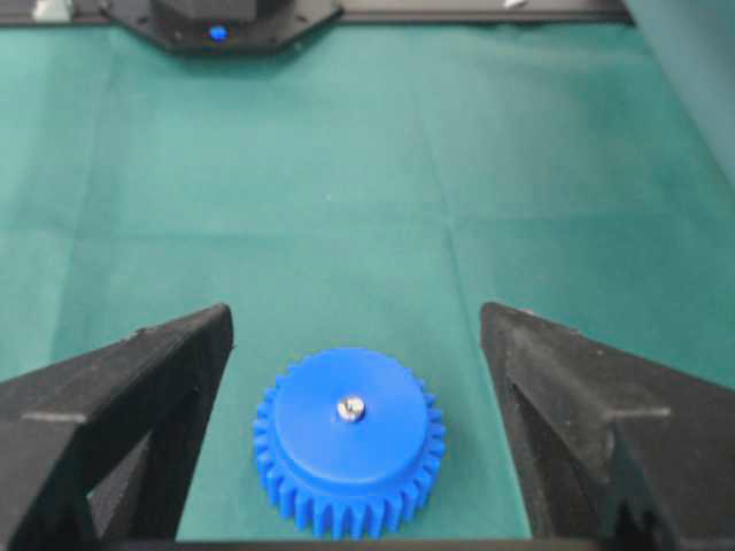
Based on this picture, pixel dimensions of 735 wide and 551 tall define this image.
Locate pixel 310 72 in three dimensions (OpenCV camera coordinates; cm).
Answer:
(-3.8, -15.5, 54.2)

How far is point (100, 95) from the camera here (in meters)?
0.505

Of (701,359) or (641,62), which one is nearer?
(701,359)

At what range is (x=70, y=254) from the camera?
16.51 inches

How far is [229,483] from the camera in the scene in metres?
0.344

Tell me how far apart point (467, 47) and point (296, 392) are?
1.174ft

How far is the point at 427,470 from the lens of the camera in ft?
1.065

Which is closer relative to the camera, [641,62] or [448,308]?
[448,308]

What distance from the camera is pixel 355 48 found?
566 millimetres

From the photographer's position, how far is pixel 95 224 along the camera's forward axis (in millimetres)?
435

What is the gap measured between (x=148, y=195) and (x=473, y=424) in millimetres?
238

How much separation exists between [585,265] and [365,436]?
19.8 cm

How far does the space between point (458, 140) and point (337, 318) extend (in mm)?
172

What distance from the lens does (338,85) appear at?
53.5 centimetres

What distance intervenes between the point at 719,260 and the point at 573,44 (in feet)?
0.758

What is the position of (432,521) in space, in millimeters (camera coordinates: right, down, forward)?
(32, 107, 339)

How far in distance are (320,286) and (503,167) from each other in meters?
0.158

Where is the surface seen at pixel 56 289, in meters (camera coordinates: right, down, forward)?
(-0.165, 0.002, 0.403)

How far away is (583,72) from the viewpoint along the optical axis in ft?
1.866

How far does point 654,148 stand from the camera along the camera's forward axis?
0.517 meters

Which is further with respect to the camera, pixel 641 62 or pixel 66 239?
pixel 641 62
